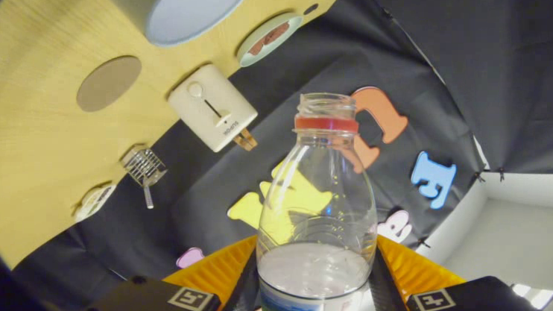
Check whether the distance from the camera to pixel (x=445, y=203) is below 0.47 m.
No
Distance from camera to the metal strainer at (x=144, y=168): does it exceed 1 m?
No
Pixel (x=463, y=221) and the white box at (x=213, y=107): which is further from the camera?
Pixel (x=463, y=221)
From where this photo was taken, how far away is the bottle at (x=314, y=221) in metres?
~0.099 m
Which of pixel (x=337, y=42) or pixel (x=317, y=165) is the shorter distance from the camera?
Pixel (x=317, y=165)
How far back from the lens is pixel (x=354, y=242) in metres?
~0.096 m
